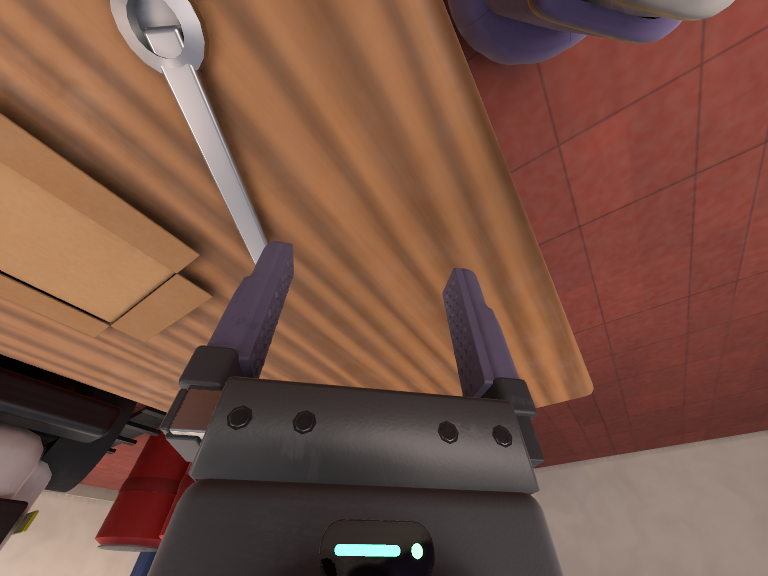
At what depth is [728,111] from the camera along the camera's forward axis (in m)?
1.00

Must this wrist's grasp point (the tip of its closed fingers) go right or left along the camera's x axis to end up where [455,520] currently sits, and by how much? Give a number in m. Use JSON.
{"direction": "right", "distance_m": 0.018}

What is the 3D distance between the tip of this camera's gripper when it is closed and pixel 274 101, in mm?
210

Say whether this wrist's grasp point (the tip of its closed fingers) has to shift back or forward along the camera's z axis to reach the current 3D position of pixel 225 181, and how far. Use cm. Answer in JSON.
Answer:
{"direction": "forward", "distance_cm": 15.6}

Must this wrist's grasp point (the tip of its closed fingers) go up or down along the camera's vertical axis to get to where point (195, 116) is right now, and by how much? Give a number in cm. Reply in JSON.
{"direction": "up", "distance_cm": 13.6}

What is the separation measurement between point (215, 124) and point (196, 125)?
1.6cm

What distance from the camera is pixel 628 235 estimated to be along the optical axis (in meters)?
1.35

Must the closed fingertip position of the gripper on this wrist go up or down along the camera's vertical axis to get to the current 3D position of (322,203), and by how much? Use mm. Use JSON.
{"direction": "up", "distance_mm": 82}

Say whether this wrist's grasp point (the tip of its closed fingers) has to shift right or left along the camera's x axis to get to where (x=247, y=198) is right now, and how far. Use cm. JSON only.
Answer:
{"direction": "left", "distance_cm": 13.5}

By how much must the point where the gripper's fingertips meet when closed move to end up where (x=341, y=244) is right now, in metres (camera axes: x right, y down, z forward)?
(-0.046, -0.044, 0.220)

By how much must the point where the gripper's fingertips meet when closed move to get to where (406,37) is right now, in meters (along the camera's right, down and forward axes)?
(0.022, -0.180, 0.090)

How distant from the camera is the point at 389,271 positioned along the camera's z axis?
0.38m

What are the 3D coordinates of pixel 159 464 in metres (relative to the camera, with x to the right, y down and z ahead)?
(-2.119, 1.666, 2.764)

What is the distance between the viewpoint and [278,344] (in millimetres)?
491

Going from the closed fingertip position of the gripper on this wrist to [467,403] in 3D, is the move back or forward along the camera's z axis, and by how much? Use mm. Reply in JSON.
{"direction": "back", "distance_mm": 59}

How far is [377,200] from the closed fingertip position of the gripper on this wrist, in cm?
20.0

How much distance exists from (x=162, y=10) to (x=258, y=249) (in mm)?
203

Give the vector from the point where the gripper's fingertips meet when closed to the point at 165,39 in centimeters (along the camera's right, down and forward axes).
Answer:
(-15.4, -17.2, 8.2)

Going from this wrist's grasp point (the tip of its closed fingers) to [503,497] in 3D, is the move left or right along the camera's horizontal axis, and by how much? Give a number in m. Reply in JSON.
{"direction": "right", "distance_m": 0.029}

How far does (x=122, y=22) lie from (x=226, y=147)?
9.3 centimetres
